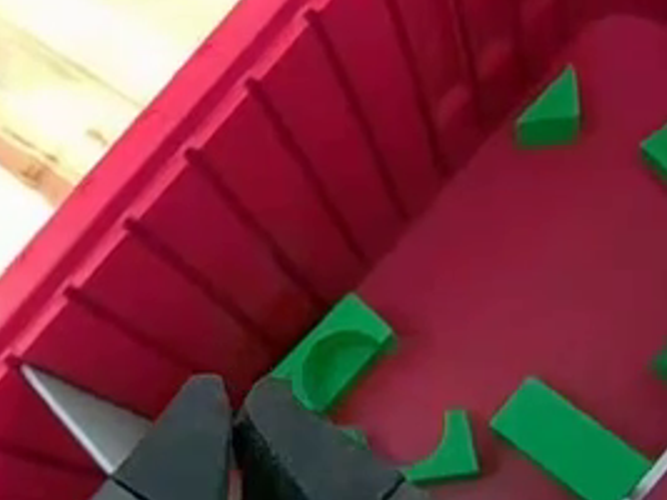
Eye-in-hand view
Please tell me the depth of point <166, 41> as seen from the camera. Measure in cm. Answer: 55.3 centimetres
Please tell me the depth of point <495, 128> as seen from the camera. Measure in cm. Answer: 46.1 centimetres
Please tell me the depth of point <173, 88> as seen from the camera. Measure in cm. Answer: 27.4 centimetres
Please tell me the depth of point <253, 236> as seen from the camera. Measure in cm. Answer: 33.5 centimetres
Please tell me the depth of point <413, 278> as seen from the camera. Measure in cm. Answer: 44.7 centimetres
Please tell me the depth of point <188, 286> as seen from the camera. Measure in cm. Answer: 31.4 centimetres
